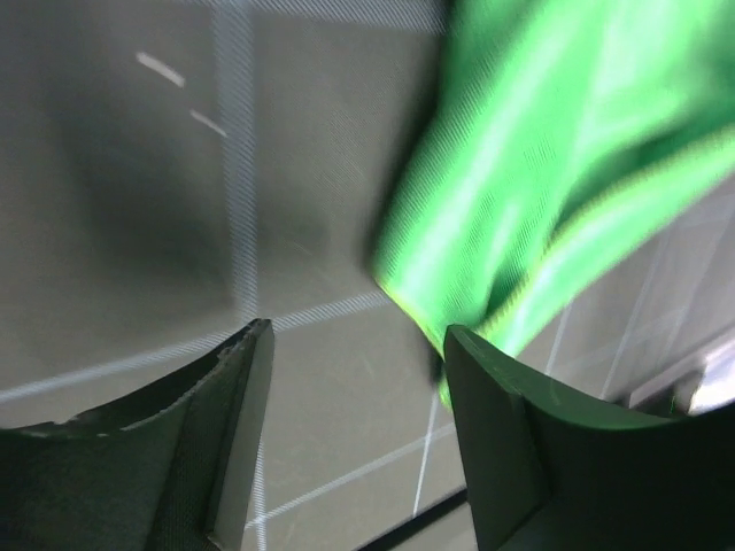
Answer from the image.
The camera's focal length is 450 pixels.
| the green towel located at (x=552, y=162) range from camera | 188 mm. |
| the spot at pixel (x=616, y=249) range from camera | 242 mm. |
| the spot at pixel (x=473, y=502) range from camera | 114 mm. |
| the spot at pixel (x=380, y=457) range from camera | 250 mm. |
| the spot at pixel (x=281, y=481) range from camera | 212 mm. |
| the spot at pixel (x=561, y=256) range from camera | 223 mm. |
